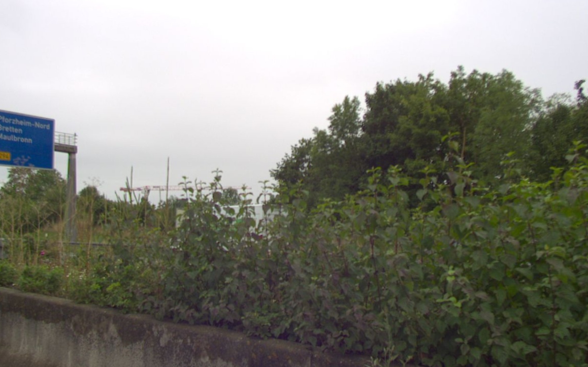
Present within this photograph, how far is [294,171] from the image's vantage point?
42130 mm

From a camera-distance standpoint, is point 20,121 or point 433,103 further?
point 20,121

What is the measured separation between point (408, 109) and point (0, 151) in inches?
1197

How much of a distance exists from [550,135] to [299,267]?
2727 centimetres

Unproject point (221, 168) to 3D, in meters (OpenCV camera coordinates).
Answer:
(-0.54, -0.11, 3.72)

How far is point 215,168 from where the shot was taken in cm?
372

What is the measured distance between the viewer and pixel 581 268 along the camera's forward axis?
2.05 metres

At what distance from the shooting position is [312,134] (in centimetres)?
3834

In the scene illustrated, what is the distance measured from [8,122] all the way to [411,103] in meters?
30.2

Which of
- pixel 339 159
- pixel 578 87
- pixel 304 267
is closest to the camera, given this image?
pixel 304 267

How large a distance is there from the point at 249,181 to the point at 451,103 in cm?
3421

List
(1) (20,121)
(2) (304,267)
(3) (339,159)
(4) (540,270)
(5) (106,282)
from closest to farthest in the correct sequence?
(4) (540,270), (2) (304,267), (5) (106,282), (3) (339,159), (1) (20,121)

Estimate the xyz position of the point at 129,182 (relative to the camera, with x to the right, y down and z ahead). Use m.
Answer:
(-1.56, -0.01, 4.68)

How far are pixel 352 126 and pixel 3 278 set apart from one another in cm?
3240

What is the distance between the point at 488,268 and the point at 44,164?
43.9m

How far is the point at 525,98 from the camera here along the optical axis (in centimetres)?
2810

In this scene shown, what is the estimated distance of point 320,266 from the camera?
3.63 meters

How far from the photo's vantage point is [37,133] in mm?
40338

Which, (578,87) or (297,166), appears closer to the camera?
(578,87)

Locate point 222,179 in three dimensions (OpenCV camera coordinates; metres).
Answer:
(-0.54, -0.02, 3.75)

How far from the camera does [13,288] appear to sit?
215 inches

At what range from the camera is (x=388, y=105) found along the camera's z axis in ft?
119
